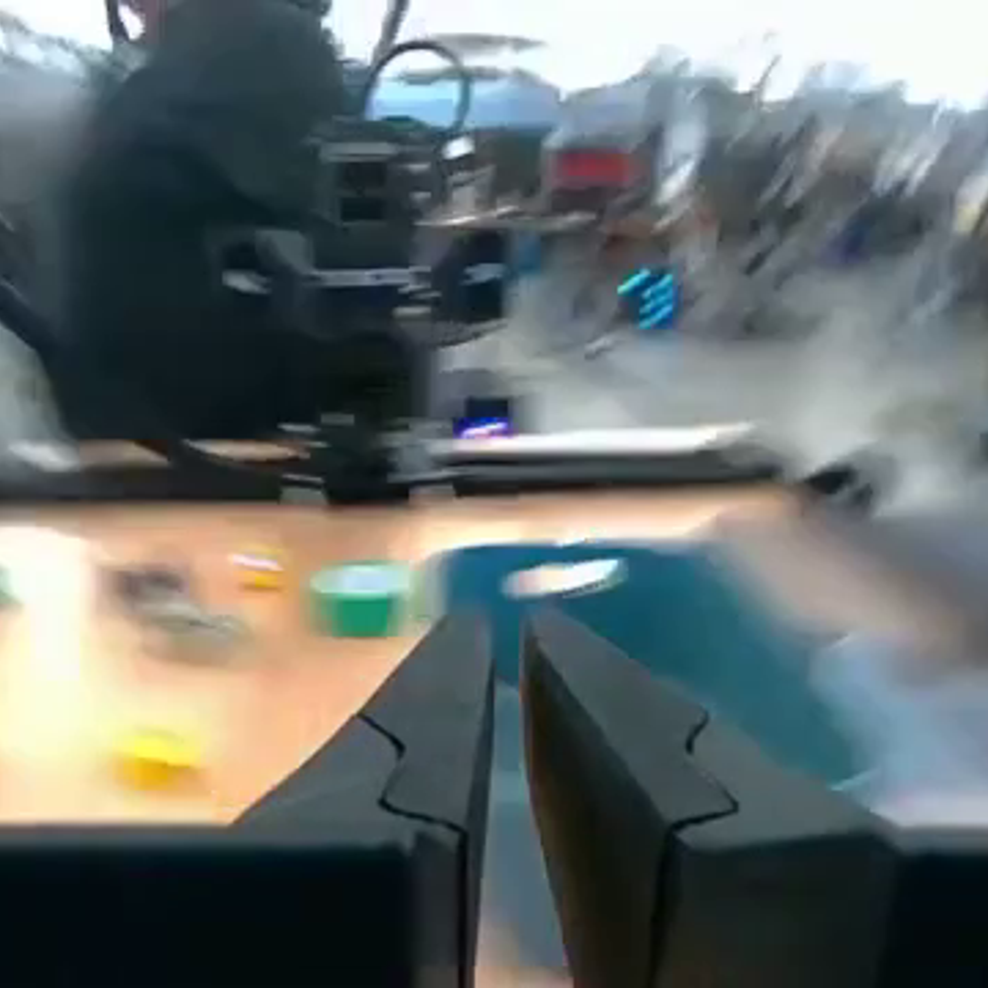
### What's the horizontal offset of the green tape roll at (360, 591) from the tool tip in this view?
A) right: 51 mm
B) left: 51 mm
B)

### Tell me whether the jaws would still fall short of the green tape roll at (360, 591) once pushed 700 mm along their axis.
A) Yes
B) No
B)

